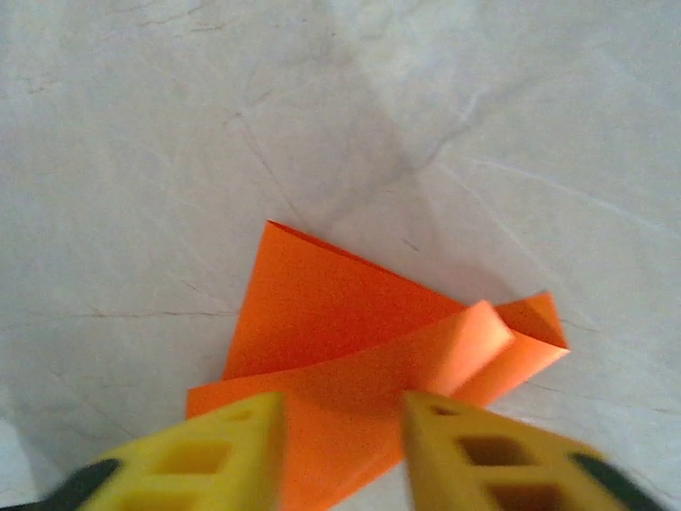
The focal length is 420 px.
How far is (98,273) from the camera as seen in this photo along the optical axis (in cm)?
14.7

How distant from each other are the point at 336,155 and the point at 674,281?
82 millimetres

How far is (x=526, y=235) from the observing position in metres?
0.098

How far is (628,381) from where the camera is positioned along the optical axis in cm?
9.7

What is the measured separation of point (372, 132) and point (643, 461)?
10.3 cm

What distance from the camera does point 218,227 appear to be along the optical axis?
126 millimetres

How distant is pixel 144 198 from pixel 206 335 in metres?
0.049

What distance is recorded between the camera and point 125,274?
143 millimetres

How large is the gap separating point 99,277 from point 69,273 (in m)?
0.014

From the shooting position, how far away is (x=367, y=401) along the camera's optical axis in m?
0.110

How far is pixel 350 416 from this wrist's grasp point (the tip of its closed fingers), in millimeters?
21

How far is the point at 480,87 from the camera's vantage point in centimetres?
9.5

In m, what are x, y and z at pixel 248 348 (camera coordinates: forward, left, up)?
(0.129, 0.027, -0.028)

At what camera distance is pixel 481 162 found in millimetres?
98

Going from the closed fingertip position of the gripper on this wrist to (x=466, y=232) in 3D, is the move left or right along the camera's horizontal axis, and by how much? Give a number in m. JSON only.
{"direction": "right", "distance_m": 0.031}

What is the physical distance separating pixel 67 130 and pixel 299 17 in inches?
3.50

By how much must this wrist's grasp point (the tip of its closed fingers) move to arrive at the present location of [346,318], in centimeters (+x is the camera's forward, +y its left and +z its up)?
(2.1, -0.1, 1.8)

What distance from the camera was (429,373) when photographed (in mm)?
101

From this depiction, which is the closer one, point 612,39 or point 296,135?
point 612,39

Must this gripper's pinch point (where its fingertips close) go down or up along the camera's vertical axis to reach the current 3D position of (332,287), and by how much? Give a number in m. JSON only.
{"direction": "up", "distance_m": 0.027}

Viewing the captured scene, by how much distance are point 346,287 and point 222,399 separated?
53 mm

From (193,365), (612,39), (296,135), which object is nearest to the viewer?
(612,39)

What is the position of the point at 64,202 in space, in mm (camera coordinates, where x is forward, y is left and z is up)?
(146, 95, 19)

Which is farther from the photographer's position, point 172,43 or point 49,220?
point 49,220

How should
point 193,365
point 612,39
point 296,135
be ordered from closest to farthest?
point 612,39 < point 296,135 < point 193,365

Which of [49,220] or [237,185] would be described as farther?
[49,220]

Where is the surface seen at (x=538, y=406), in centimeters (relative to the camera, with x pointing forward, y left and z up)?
(10.5, -5.2, -3.8)
